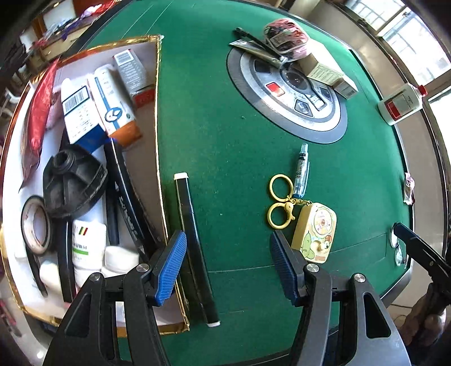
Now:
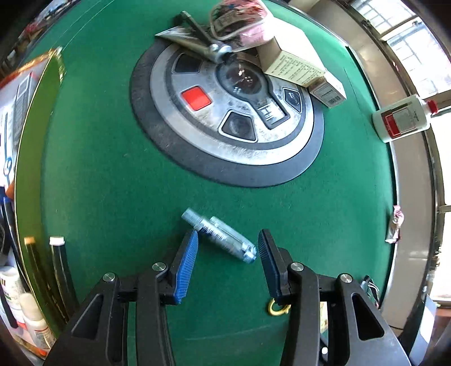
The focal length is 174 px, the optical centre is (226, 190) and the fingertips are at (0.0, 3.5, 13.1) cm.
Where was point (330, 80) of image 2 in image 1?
[346, 80]
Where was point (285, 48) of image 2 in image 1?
[319, 60]
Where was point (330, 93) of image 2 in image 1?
[347, 88]
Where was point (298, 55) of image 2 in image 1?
[326, 65]
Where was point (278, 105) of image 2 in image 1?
[319, 97]
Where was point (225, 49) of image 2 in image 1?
[285, 60]
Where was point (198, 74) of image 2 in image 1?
[271, 74]
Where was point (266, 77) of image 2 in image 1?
[307, 79]
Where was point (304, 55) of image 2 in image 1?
[330, 64]
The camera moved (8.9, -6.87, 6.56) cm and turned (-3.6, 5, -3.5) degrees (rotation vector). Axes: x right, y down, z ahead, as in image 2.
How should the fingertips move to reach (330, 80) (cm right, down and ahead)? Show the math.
In image 1: (346, 80)
Lens distortion: too large to triangulate
Depth ≈ 15.9 cm
Right of the camera ≈ 13.3 cm
Down from the camera ≈ -14.1 cm
Offset = (right, down, depth) − fingertips = (13.3, -14.1, 15.9) − (0.0, 3.5, 13.1) = (13.3, -17.6, 2.8) cm
Between the fingers? no
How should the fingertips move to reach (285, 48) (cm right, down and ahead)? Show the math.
In image 1: (319, 60)
Lens distortion: too large to triangulate
Depth ≈ 12.9 cm
Right of the camera ≈ 6.3 cm
Down from the camera ≈ -15.1 cm
Offset = (right, down, depth) − fingertips = (6.3, -15.1, 12.9) − (0.0, 3.5, 13.1) = (6.3, -18.6, -0.2) cm
Between the fingers? no
